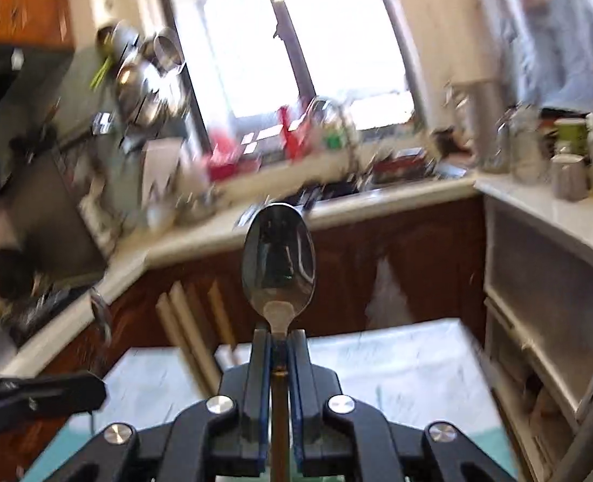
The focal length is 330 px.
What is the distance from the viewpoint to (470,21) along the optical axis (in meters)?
0.99

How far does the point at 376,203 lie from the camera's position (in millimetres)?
895

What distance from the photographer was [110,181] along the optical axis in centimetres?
107.7

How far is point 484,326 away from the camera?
0.97 m

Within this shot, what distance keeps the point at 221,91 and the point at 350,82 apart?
0.62 m

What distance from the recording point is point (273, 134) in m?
1.48

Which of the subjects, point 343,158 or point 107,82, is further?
point 343,158

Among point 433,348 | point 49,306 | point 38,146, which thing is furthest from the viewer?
point 38,146

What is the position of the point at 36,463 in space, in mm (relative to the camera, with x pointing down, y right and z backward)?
(348, -402, -304)

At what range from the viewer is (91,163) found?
105.5 cm

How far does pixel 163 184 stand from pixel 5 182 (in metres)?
0.64

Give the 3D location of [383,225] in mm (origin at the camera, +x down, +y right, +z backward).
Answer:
(-43, 248, -915)

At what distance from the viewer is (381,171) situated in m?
1.09

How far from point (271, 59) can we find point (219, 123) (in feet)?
1.32

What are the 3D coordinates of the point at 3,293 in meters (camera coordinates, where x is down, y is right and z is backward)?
(0.174, -1.012, -0.799)

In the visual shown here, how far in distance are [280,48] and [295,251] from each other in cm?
154.5

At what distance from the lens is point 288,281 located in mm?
127

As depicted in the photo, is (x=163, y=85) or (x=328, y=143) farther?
(x=328, y=143)

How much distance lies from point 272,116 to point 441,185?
89.1 cm

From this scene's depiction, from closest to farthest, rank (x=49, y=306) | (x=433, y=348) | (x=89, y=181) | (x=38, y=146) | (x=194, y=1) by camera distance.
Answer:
(x=433, y=348)
(x=49, y=306)
(x=38, y=146)
(x=89, y=181)
(x=194, y=1)

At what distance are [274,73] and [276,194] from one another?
589 millimetres

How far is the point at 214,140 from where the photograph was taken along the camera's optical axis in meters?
1.50

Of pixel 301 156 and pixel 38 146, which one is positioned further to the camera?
pixel 301 156
